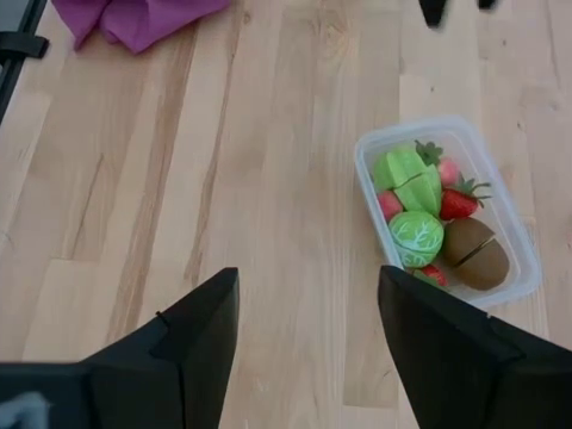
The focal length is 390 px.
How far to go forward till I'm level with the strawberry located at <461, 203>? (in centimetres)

Approx. 23.7 centimetres.

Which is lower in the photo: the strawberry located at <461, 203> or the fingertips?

The fingertips.

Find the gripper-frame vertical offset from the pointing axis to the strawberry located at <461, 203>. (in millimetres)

56 millimetres down.

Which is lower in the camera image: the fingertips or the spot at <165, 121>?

The fingertips.

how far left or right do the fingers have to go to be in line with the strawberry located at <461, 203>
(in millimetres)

163 millimetres right.

